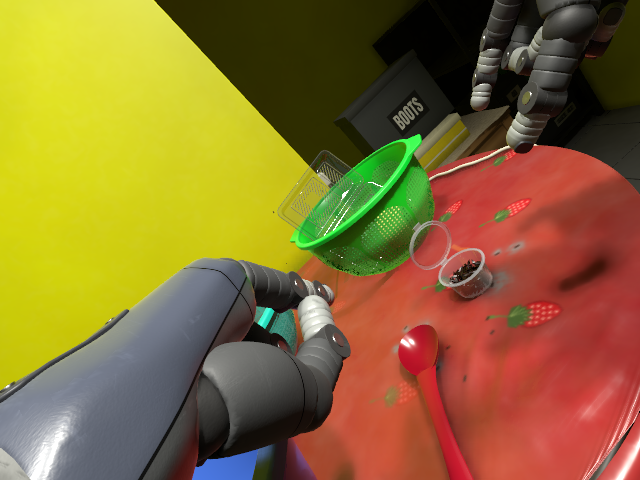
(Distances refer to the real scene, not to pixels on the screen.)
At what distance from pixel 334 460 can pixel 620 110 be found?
6.526 feet

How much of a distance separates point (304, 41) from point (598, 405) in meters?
2.014

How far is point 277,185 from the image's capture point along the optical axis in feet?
2.631

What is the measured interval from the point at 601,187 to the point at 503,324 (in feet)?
0.549

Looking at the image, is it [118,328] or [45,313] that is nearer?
[118,328]

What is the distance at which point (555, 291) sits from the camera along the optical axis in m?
0.302

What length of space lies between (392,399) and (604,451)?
0.562ft

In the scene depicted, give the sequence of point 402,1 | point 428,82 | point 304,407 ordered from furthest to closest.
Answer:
1. point 402,1
2. point 428,82
3. point 304,407

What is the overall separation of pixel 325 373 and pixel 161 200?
2.330ft

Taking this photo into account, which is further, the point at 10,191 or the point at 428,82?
the point at 428,82

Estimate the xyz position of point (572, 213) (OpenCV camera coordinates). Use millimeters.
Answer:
(242, -25, 351)

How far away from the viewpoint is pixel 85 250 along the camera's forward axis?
2.409 feet

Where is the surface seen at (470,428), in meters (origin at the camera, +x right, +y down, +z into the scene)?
(0.111, 0.139, 0.270)

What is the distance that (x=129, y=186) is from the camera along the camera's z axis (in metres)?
0.734

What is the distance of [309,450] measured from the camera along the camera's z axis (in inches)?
14.86

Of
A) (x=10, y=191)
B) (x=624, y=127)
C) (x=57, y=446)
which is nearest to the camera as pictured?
(x=57, y=446)

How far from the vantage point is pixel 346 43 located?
6.329 ft

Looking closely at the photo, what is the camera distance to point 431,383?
30.2cm

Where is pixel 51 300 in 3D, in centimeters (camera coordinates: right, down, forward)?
(-53.8, 12.1, 73.5)

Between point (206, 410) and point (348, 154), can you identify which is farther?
point (348, 154)

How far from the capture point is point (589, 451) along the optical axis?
20.9 centimetres

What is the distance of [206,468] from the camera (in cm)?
38.5

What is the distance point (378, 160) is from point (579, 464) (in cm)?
46.9
